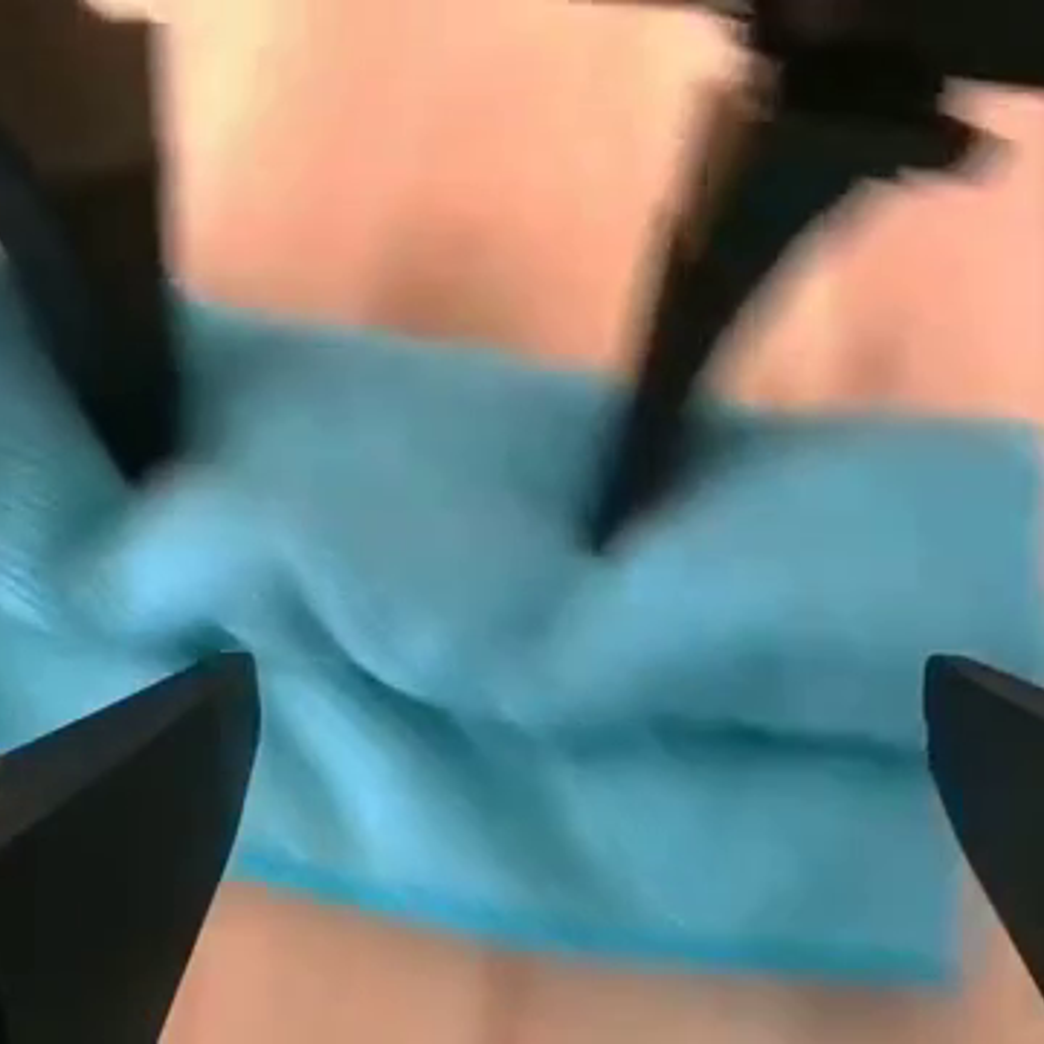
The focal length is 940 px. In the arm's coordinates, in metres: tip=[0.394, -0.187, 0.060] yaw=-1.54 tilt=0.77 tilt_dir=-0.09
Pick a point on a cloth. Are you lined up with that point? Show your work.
Cloth: at (761, 581)
Spot straight below the gripper: (548, 751)
Gap right in the picture: about 0.028 m
Gap up in the picture: about 0.020 m
Picture right, in the arm's axes = (cos(yaw), sin(yaw)) = (cos(-1.54), sin(-1.54)) = (0.031, -1.000)
Picture up, in the arm's axes = (-sin(yaw), cos(yaw)) = (1.000, 0.031)
Move = gap right * picture right + gap up * picture up = 0.028 * (0.031, -1.000) + 0.020 * (1.000, 0.031) = (0.021, -0.027) m
New position = tip + move = (0.394, -0.187) + (0.021, -0.027) = (0.415, -0.214) m
Distance to move = sqrt(0.021^2 + (-0.027)^2) = 0.034 m
Lined up (within 0.02 m)? 0.034 >= 0.02, so no
